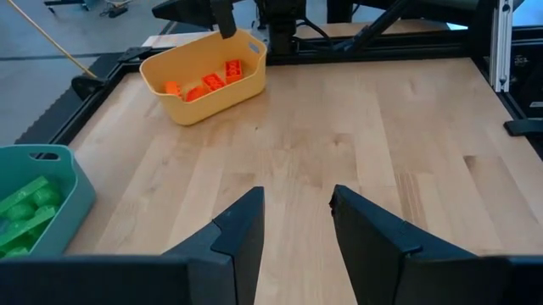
How far does the orange-yellow bin at (202,103) lie from the point of view of this shot?
A) 69.4cm B) 44.7cm
B
Which one's further back, the point at (48,252) or the point at (252,135)?
A) the point at (252,135) B) the point at (48,252)
A
Estimate the camera's range to the point at (64,192).
A) 142.2cm B) 39.5cm C) 75.0cm
B
Would the point at (205,210) be farther from the viewpoint than the point at (20,23)?
A) Yes B) No
B
how far apart the orange-yellow bin at (202,103) and the point at (156,202)
A) 11.8cm B) 8.2cm C) 17.0cm D) 5.7cm
C
Based on this photo, what's the distance between the point at (252,135) and the point at (205,210)?
A) 28.1cm B) 54.6cm C) 14.5cm
C
What is the depth value of the point at (156,202)?
A) 78.1cm B) 8.7cm C) 18.1cm D) 37.6cm
D
Depth reading at the point at (15,208)?
A) 72.4cm B) 147.8cm C) 35.4cm
C
